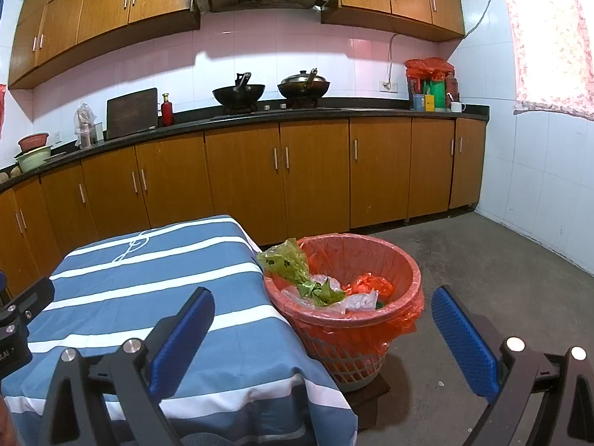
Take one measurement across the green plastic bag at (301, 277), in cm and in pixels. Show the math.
Physical span: about 13.9 cm
Edge pixels: (272, 246), (327, 305)
Span in pixels = sqrt((327 - 272)^2 + (305 - 246)^2) = 81 px
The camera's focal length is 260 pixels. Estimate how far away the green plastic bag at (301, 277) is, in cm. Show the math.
Depth = focal length * physical span / span in pixels = 260 * 13.9 / 81 = 44.6 cm
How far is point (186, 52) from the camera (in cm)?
137.8
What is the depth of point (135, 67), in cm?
127.8
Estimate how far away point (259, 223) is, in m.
1.395
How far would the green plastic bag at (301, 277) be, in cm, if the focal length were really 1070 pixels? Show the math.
Depth = focal length * physical span / span in pixels = 1070 * 13.9 / 81 = 183.6 cm
